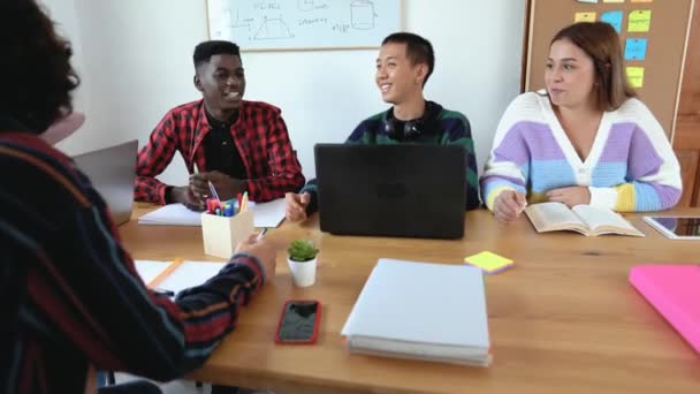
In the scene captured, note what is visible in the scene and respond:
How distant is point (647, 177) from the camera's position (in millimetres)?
1491

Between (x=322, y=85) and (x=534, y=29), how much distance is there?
1085mm

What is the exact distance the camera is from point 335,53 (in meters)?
2.58

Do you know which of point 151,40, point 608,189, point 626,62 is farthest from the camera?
point 151,40

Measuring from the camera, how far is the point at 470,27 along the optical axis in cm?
243

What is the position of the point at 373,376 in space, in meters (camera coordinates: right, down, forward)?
(0.03, 0.23, 0.63)

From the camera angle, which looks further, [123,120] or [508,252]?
[123,120]

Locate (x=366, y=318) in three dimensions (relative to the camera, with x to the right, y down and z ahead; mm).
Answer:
(24, 177, 712)

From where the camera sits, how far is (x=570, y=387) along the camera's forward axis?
0.60 m

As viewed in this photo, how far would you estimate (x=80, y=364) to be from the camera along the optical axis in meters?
0.56

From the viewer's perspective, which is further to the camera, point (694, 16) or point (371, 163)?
point (694, 16)

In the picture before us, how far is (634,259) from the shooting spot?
100 centimetres

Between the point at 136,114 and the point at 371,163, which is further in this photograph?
the point at 136,114

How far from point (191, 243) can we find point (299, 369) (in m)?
0.59

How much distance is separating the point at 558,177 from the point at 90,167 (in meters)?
1.36

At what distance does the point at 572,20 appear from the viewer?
220cm

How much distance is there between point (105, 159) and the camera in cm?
119

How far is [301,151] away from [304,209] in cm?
151

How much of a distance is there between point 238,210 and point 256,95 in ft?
5.81

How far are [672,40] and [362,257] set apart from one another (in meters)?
1.99

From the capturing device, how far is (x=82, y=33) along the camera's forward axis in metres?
2.82

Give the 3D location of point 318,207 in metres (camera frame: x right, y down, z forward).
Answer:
(-0.08, 0.03, 1.24)

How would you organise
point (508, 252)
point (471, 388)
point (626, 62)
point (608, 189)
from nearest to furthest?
point (471, 388), point (508, 252), point (608, 189), point (626, 62)
